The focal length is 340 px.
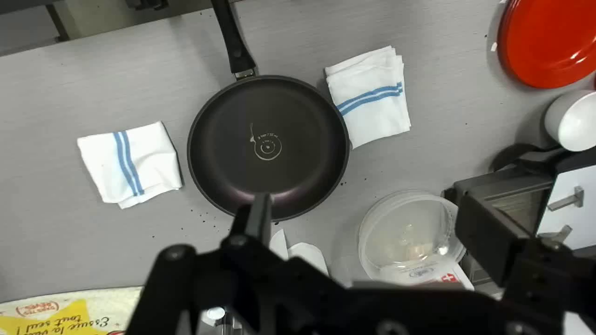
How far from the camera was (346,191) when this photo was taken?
2.528 feet

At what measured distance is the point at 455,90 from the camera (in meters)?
0.689

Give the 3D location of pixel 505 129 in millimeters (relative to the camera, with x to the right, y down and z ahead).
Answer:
(448, -86, 743)

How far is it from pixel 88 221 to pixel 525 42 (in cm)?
93.8

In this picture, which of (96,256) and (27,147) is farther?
(96,256)

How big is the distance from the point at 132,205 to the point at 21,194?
20.9 centimetres

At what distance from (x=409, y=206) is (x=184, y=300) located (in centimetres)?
68.5

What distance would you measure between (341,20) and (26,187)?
0.693 metres

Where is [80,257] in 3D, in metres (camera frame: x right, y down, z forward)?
(-0.493, 0.200, 0.770)

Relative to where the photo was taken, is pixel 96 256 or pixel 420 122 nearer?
pixel 420 122

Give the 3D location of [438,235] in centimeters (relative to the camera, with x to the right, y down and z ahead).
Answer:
(30.6, 14.6, 75.0)

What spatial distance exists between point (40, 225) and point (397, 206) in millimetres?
748

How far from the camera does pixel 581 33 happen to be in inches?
24.81

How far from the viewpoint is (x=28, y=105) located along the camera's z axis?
2.010ft

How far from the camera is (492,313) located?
86 mm

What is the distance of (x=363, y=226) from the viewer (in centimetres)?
72.6

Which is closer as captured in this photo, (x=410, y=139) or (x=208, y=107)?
(x=208, y=107)

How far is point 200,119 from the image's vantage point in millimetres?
621

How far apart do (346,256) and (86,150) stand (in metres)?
0.620

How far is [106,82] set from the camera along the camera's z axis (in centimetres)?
61.2

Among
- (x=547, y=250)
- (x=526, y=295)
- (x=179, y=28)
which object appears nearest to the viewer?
(x=526, y=295)

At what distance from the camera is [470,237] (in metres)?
0.149

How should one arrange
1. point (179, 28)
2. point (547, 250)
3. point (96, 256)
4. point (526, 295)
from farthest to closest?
point (96, 256) > point (179, 28) > point (547, 250) > point (526, 295)
